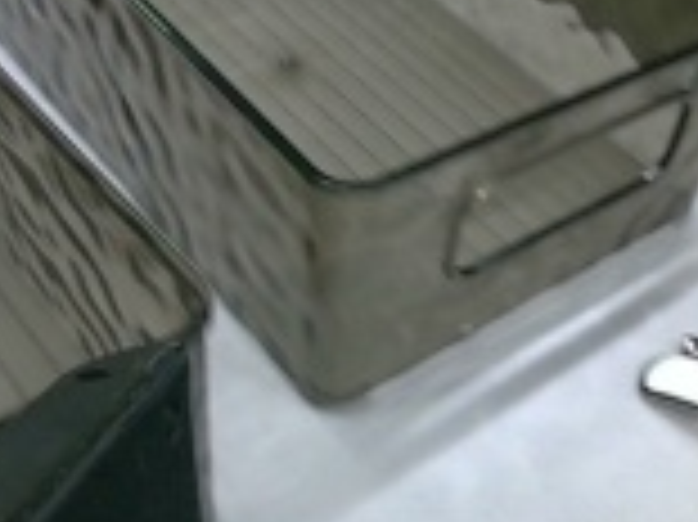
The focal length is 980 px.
Q: Pixel [439, 78]: how much farther than pixel [529, 123]?
A: 0.137 m
